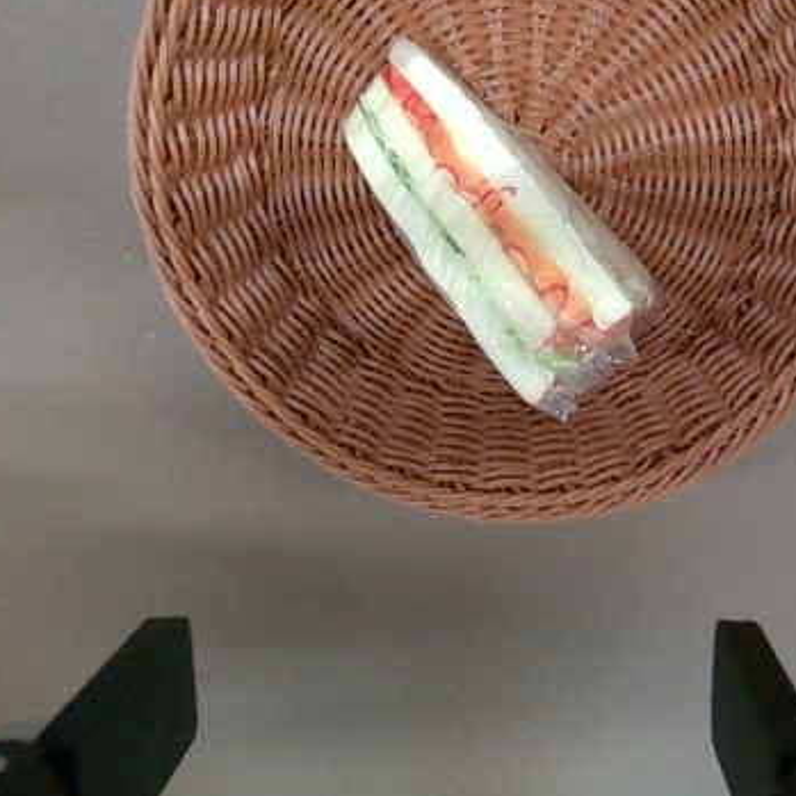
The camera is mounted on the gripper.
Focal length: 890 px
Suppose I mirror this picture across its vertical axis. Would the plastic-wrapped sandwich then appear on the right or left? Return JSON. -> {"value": "left"}
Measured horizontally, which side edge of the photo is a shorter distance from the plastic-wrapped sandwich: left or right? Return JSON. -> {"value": "right"}
